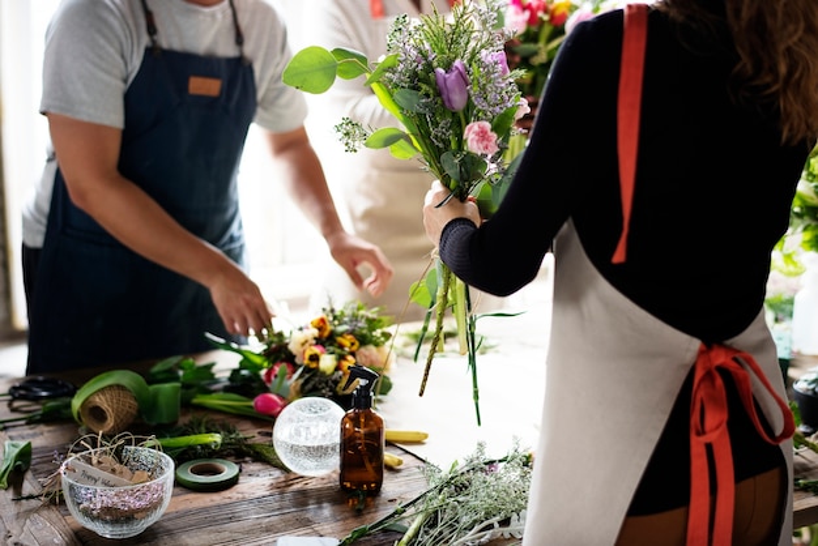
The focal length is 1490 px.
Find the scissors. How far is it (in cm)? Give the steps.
Position in the image: (41, 388)
Edge pixels: (8, 392), (75, 387)
Size in pixels = sqrt((75 - 8)^2 + (392 - 387)^2) = 67 px
Real size ≈ 11.6 cm
Distance from the camera = focal length * real size / size in pixels = 1490 * 11.6 / 67 = 258.0 cm
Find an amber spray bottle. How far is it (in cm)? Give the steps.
Position in the image: (362, 436)
Edge pixels: (362, 366), (362, 491)
Size in pixels = 491 - 366 = 125 px
Real size ≈ 19.0 cm
Distance from the camera = focal length * real size / size in pixels = 1490 * 19.0 / 125 = 226.5 cm
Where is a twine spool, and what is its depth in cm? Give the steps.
Position in the image: (109, 410)
Edge pixels: (82, 418), (136, 401)
Size in pixels = sqrt((136 - 82)^2 + (418 - 401)^2) = 57 px
Real size ≈ 9.1 cm
Distance from the camera = focal length * real size / size in pixels = 1490 * 9.1 / 57 = 237.9 cm
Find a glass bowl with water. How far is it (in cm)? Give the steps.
Position in the image: (309, 435)
Edge pixels: (307, 474), (311, 397)
Size in pixels = sqrt((311 - 307)^2 + (474 - 397)^2) = 77 px
Real size ≈ 11.9 cm
Distance from the camera = focal length * real size / size in pixels = 1490 * 11.9 / 77 = 230.3 cm
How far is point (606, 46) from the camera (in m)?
1.83
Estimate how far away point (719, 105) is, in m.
1.87
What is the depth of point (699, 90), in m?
1.86
